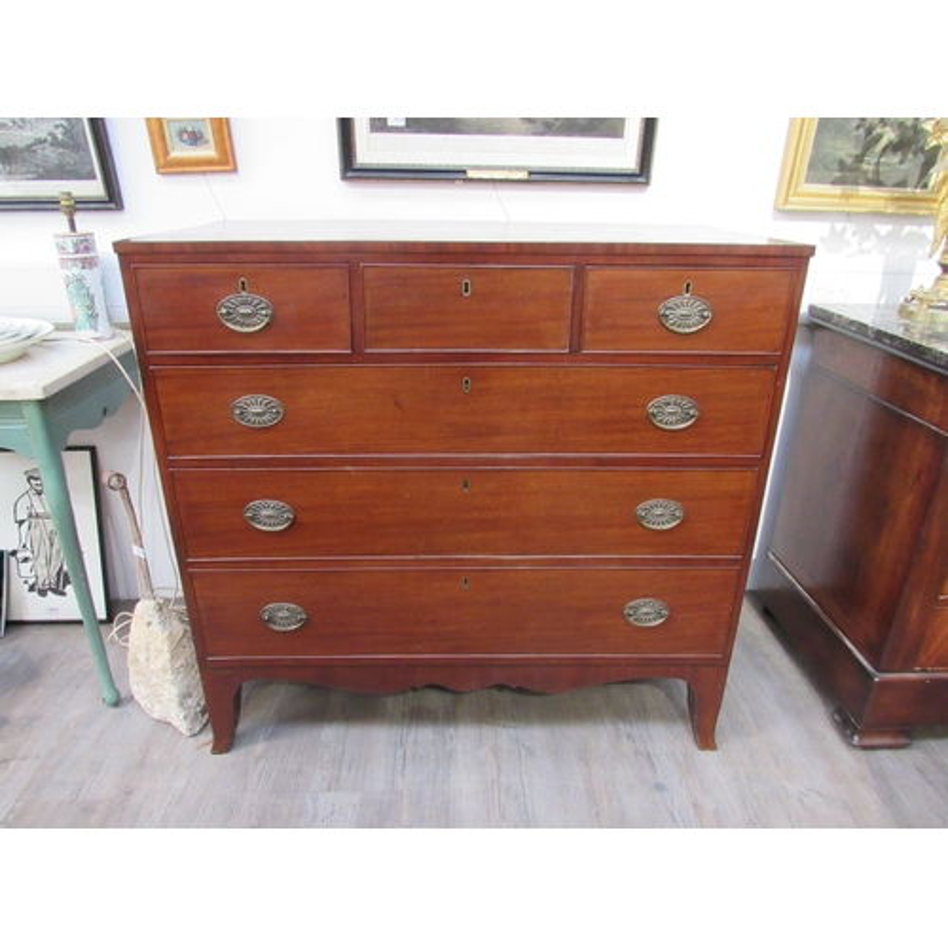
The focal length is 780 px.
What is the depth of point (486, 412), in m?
1.254
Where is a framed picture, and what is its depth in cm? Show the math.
Location: (499, 148)
Opposite edges: (340, 148), (651, 148)
Size in the image = 651 - 340 = 311 px
Physical size ~ 62.2 cm
Distance from the camera = focal length * physical size / size in the image = 780 * 62.2 / 311 = 156.0 cm
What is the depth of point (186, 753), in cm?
152.0
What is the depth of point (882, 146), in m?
1.587
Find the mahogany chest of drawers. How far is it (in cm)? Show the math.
Location: (463, 450)
Opposite edges: (156, 444), (770, 450)
Size in the image = sqrt((770 - 156)**2 + (450 - 444)**2) = 614 px
Physical size ~ 100.3 cm
Distance from the camera = focal length * physical size / size in the image = 780 * 100.3 / 614 = 127.4 cm
